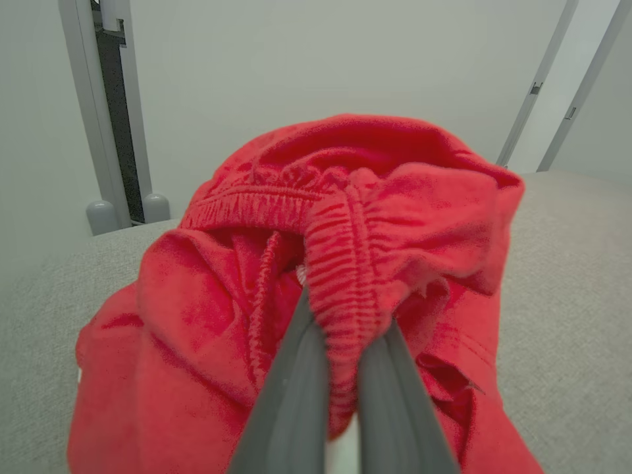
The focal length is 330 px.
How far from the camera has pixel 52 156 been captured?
469 mm

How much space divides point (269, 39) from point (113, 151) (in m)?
0.30

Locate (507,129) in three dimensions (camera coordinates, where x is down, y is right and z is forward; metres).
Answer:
(-0.352, 0.624, 0.986)

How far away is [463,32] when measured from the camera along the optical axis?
68.2 cm

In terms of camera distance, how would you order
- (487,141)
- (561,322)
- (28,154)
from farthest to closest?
(487,141) → (28,154) → (561,322)

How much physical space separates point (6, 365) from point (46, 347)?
0.079ft

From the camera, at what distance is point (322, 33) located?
547mm

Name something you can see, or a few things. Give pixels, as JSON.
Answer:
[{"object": "drawstring", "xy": [263, 282]}, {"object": "gathered elastic waistband", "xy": [342, 263]}]

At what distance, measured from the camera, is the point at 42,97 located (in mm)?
427

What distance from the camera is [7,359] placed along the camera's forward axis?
0.20m

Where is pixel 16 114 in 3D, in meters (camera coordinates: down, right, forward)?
(-0.156, -0.381, 0.424)

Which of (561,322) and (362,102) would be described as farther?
(362,102)

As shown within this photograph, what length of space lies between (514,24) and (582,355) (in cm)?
86.6

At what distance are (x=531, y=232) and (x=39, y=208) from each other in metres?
0.68

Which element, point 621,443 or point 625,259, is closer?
point 621,443

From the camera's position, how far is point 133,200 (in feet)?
1.85

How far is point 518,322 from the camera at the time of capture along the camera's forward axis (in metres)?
0.23

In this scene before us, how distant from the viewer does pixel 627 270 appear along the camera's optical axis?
0.31 metres
